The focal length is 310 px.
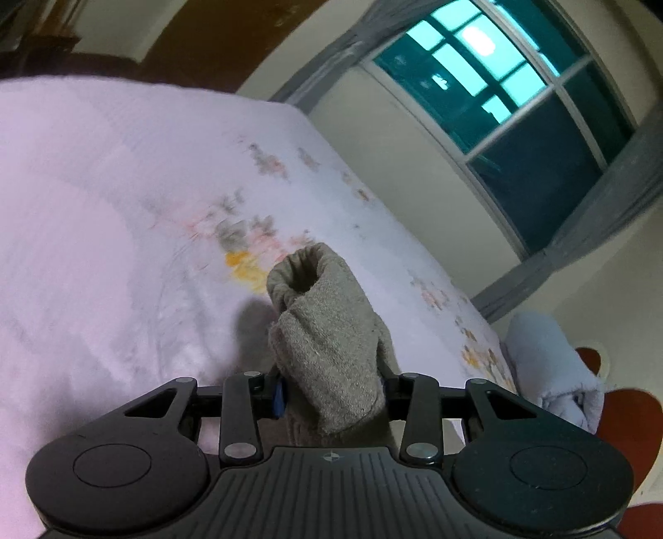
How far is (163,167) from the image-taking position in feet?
0.927

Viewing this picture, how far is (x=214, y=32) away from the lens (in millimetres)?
1310

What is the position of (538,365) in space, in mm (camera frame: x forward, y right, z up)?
(1037, 839, -322)

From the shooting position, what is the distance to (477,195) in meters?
1.633

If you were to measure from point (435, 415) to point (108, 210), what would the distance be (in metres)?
0.254

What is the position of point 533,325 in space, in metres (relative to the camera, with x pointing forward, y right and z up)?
(1.244, 0.954, -0.184)

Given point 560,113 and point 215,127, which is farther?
point 560,113

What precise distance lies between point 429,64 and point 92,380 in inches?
77.75

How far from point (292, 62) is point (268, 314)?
1.690 metres

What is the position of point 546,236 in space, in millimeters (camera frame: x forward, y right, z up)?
(1707, 1436, 341)

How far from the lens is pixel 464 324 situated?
0.916 meters

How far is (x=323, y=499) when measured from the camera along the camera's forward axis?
4.8cm

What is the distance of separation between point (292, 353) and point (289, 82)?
1.625m

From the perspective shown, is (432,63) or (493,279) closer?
(432,63)

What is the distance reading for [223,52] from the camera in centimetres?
137.3

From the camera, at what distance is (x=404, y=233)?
1106 mm

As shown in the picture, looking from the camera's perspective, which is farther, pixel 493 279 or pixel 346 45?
pixel 493 279

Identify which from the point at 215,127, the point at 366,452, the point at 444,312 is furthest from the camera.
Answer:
the point at 444,312

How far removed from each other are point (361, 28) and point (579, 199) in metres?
1.727

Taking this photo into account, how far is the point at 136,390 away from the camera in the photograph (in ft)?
0.471

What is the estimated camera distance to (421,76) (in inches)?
56.50

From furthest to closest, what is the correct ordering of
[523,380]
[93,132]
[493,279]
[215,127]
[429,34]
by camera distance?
[493,279]
[429,34]
[523,380]
[215,127]
[93,132]

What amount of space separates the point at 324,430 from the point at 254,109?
790 mm
